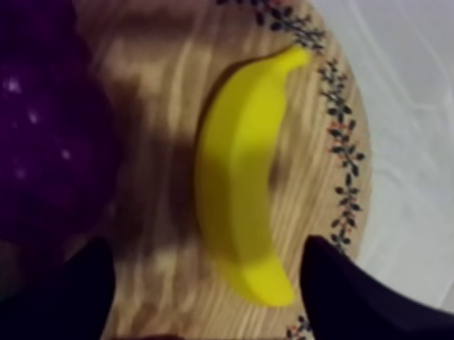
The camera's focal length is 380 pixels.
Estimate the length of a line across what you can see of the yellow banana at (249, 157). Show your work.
True size ≈ 12.0 cm
Opposite edges: (241, 296), (255, 61)
Size in pixels = sqrt((255 - 241)^2 + (296 - 61)^2) = 235 px
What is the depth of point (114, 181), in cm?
13.4
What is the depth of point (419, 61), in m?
0.258
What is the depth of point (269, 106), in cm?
16.9
